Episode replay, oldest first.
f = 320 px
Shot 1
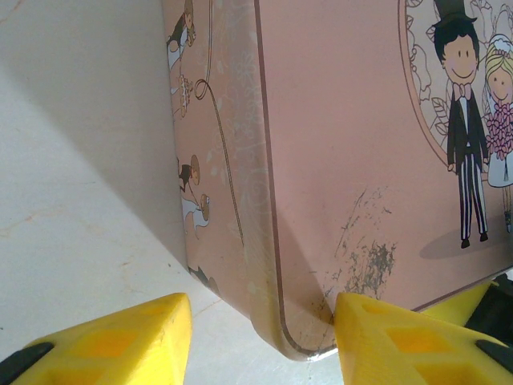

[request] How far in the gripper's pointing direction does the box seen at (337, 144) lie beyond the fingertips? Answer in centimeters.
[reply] 3.0
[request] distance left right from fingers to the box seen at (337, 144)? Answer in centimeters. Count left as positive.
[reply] -2.4
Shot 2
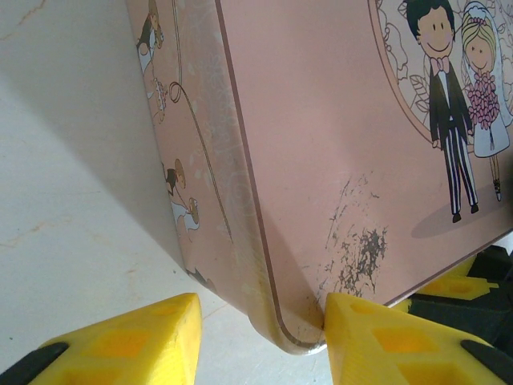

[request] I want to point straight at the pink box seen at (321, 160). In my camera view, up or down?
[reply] up
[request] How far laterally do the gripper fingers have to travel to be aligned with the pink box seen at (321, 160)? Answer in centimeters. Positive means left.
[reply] -1.7
